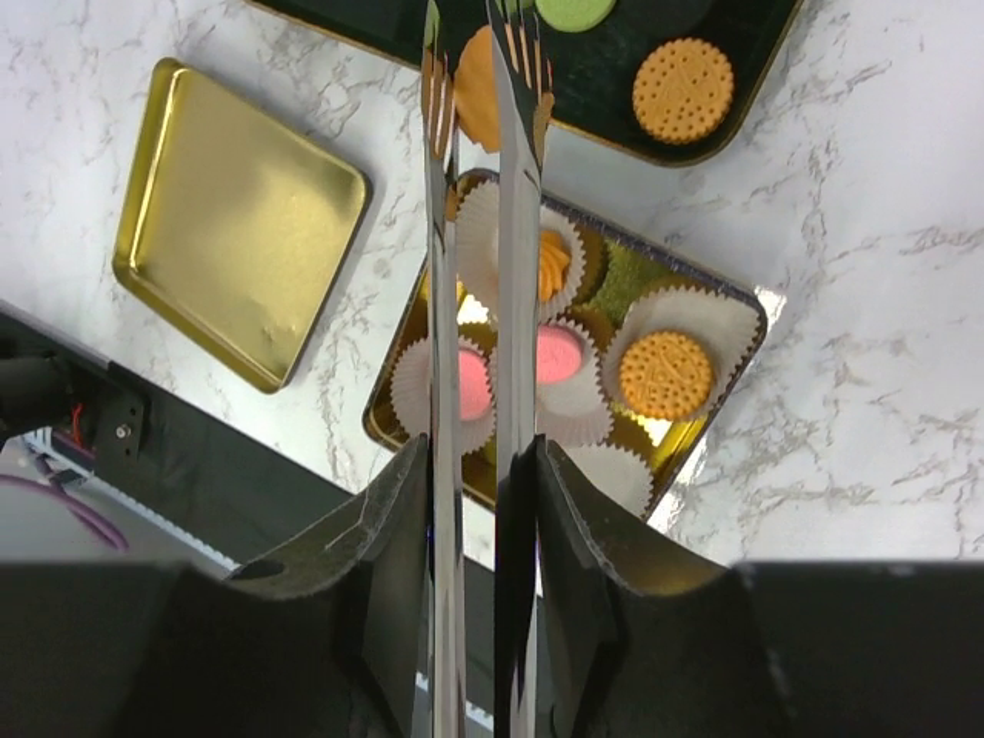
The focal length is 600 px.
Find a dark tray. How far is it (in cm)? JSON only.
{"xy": [595, 62], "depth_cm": 31.3}
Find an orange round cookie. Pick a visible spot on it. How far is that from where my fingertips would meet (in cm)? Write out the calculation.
Where the fingertips would meet: pixel (481, 454), depth ≈ 14.9 cm
Orange round cookie: pixel (664, 369), depth ≈ 31.8 cm
Forward = object depth − fingertip depth = 31.8 − 14.9 = 16.9 cm
Right of the fingertips ≈ 9.5 cm
Down from the fingertips ≈ -2.1 cm
Straight-line distance = √(forward² + right² + down²) = √(16.9² + 9.5² + (-2.1)²) = 19.5 cm
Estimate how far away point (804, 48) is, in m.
0.285
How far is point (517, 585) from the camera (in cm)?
12.4
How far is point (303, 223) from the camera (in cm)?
40.0
